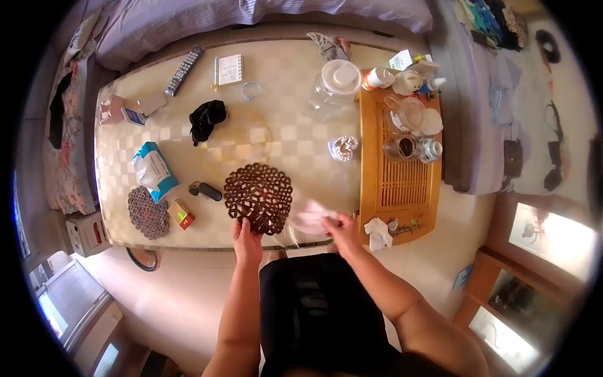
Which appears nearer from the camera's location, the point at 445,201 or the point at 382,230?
the point at 382,230

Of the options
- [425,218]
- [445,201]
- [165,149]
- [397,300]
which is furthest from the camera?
[445,201]

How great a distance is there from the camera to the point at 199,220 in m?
0.54

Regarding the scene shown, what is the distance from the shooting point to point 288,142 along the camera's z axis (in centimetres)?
55.3

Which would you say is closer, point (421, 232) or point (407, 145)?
point (407, 145)

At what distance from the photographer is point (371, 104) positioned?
0.50 m

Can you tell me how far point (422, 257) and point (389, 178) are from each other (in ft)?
3.87

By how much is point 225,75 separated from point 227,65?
36 mm

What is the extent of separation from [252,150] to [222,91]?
8.25 inches

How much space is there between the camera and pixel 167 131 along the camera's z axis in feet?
1.57

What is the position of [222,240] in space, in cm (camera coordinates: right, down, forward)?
(-27.8, 18.3, 55.7)

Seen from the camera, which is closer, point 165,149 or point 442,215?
point 165,149

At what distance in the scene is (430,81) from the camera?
1.449ft

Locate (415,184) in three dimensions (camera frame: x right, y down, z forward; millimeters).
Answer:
(352, 3, 570)

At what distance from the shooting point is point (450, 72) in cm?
82.6

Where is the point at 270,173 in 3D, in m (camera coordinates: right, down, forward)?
(-0.111, -0.028, 0.541)

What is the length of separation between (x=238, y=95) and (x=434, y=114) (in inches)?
22.34

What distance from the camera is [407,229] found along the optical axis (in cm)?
58.9

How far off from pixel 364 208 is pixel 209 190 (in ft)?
1.54

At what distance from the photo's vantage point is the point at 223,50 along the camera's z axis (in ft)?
1.52

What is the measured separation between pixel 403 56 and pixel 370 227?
563 millimetres

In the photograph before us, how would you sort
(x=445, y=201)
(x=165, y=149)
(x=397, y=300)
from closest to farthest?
(x=397, y=300), (x=165, y=149), (x=445, y=201)

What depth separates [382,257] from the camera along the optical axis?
130.3cm
